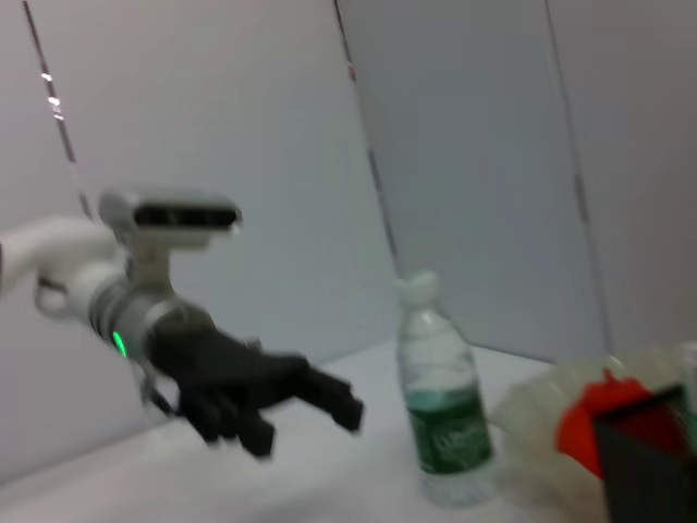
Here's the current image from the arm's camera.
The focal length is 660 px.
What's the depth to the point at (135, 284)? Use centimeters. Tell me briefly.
Approximately 51.1 centimetres.
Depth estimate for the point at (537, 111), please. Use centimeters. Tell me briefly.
Estimated at 65.1 centimetres.
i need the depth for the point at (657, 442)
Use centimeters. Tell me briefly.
Close to 36.2 centimetres.
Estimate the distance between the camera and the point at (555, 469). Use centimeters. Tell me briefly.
Estimated at 42.5 centimetres.
